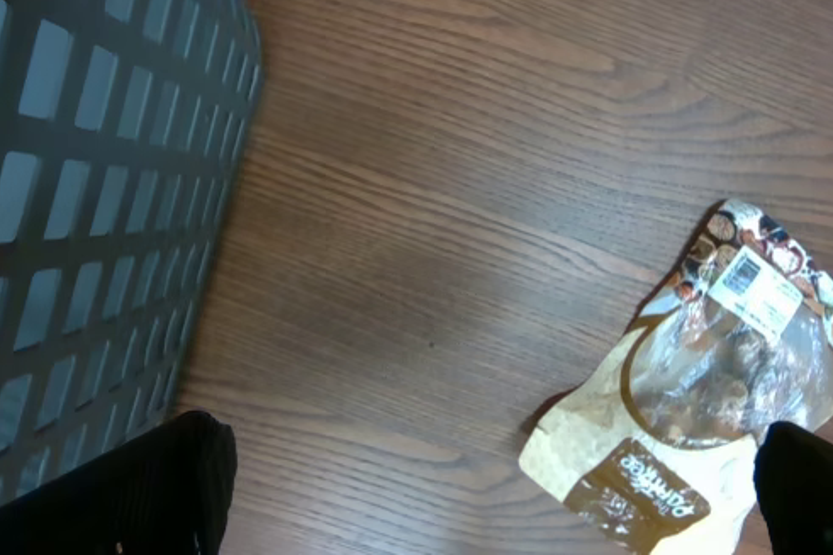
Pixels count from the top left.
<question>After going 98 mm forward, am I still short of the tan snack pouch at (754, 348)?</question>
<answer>Yep.</answer>
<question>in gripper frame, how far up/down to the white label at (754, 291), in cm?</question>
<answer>10.3 cm down.</answer>
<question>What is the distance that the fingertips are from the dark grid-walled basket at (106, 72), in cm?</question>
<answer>18.0 cm.</answer>
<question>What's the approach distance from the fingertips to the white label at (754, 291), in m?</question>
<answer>0.231 m.</answer>
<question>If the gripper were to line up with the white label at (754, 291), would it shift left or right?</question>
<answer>Right.</answer>
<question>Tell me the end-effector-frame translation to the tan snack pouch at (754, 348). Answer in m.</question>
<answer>0.166 m right; 0.135 m down; 0.212 m forward.</answer>
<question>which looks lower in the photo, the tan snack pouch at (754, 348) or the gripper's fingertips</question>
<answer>The gripper's fingertips.</answer>
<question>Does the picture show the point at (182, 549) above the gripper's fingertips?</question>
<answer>Nope.</answer>
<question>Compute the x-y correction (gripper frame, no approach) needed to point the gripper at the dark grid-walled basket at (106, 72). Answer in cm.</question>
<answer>12.8 cm left; 4.6 cm up.</answer>
